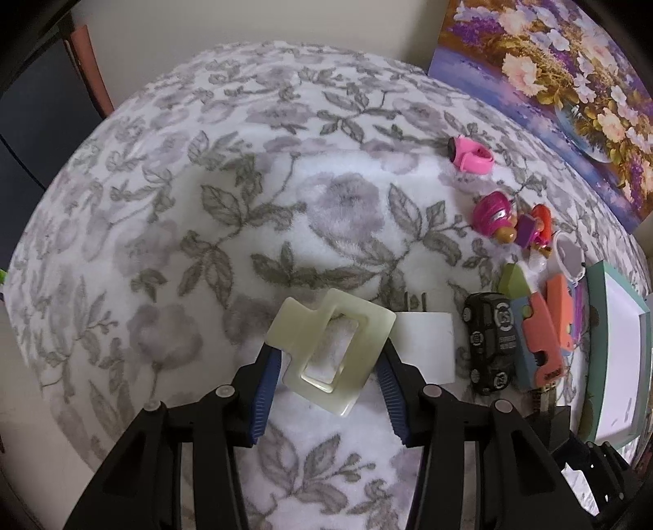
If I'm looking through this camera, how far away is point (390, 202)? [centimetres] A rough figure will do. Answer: Depth: 19cm.
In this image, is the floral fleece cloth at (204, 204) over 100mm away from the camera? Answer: yes
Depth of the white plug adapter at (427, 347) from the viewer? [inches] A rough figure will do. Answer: Roughly 5in from the viewpoint.
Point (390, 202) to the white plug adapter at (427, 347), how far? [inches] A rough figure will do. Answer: Estimated: 4in.
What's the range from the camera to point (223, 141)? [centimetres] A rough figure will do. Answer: Its depth is about 21cm.
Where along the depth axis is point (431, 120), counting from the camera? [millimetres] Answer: 235mm, roughly.
